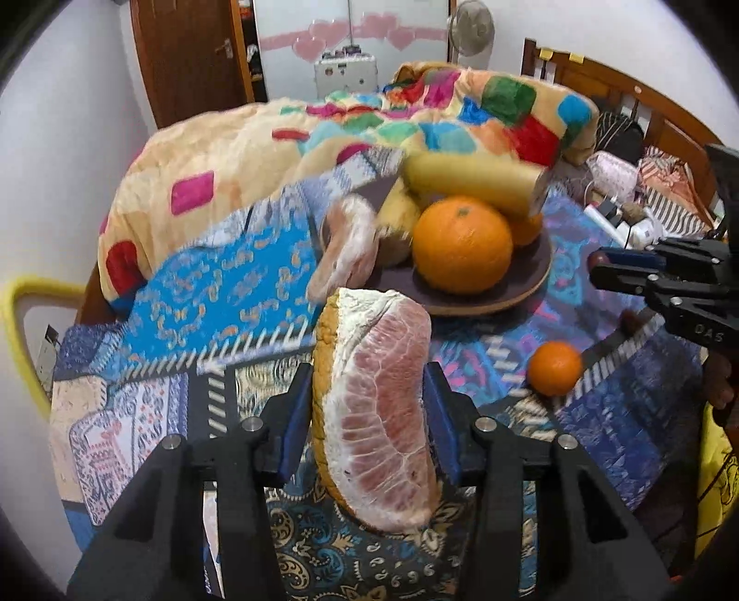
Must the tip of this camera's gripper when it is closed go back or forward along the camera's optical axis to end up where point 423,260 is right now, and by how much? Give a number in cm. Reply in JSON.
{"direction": "forward", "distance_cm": 4.0}

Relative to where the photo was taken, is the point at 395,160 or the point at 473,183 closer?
the point at 473,183

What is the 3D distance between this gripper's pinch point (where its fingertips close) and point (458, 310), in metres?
0.066

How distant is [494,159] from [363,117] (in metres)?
0.562

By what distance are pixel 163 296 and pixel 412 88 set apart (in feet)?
3.445

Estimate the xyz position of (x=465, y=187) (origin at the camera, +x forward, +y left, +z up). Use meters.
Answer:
(0.175, -0.064, 0.075)

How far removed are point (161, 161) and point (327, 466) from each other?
0.662m

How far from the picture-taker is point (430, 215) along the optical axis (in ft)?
0.558

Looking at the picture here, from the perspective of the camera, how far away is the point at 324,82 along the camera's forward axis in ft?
4.128

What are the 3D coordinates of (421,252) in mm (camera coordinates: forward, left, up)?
(169, -31, 28)

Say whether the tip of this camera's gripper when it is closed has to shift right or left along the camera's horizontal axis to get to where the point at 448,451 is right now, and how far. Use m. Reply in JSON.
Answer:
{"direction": "right", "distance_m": 0.023}

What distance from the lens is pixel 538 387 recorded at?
0.443ft

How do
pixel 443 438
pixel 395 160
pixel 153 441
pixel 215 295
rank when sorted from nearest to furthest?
pixel 443 438
pixel 153 441
pixel 215 295
pixel 395 160

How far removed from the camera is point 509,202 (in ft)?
0.515

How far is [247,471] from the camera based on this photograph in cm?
5.6

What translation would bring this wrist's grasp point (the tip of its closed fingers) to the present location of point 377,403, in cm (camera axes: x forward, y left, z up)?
(-3.4, -0.3, -0.3)

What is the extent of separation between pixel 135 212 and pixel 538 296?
664 mm

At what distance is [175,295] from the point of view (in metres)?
0.218

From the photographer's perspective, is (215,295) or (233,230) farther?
(233,230)

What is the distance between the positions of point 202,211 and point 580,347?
52.2 centimetres

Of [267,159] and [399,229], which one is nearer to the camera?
[399,229]

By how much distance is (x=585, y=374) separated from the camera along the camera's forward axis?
145 millimetres

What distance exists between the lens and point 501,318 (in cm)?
18.2

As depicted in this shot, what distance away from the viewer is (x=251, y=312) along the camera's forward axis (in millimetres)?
201

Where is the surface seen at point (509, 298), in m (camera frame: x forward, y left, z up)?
(0.168, -0.089, 0.000)

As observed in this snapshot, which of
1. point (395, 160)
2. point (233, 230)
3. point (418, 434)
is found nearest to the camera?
point (418, 434)

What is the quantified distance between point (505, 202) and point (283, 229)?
19.4cm
